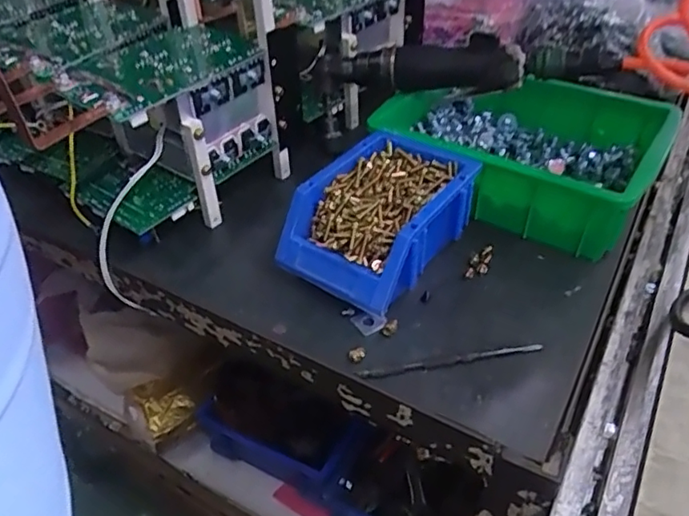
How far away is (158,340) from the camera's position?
814mm

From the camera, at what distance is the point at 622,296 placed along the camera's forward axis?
0.47 meters

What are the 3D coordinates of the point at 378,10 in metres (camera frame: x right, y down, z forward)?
(0.038, -0.278, 0.643)

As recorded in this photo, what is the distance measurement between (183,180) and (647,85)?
51.3 cm

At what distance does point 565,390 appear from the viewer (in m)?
0.39

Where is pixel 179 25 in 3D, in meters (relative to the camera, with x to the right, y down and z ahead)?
(-0.162, -0.228, 0.564)

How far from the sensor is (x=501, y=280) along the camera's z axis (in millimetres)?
475

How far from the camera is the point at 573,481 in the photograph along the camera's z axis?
1.153 ft

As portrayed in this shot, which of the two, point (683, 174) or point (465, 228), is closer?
point (465, 228)

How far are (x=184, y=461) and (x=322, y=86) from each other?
52.1 cm

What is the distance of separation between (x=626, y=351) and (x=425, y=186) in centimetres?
19.9

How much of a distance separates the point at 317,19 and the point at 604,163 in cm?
31.6

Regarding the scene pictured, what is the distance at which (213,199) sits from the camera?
0.52 meters

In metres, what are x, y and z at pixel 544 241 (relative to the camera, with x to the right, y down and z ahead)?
(0.174, -0.014, 0.501)

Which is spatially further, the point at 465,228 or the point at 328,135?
the point at 328,135

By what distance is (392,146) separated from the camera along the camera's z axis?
50.5cm

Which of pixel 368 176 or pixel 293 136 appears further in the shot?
pixel 293 136

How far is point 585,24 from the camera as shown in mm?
633

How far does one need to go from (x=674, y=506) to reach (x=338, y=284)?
0.26 metres

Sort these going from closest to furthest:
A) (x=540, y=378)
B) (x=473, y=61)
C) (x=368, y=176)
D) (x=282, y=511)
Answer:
(x=540, y=378), (x=368, y=176), (x=473, y=61), (x=282, y=511)

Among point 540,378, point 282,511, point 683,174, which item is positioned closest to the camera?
point 540,378

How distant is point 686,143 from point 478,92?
262 mm

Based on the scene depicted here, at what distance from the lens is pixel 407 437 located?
15.69 inches
